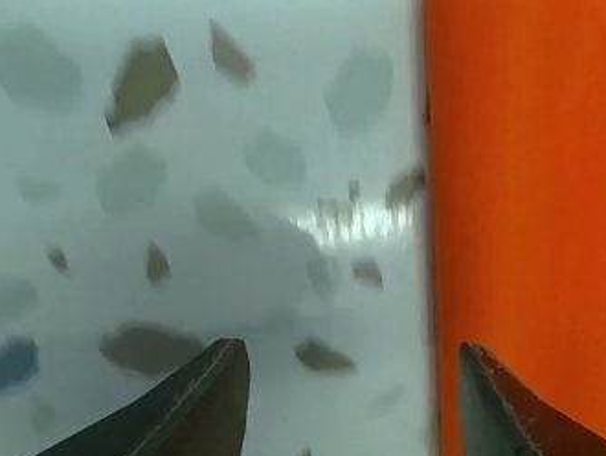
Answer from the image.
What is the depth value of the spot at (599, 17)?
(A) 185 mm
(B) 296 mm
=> A
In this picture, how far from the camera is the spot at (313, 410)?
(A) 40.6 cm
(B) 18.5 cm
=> B
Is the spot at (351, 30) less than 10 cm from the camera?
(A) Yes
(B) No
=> B
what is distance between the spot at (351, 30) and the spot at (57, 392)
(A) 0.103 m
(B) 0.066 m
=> A
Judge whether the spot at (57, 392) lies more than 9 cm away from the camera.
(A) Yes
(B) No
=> A
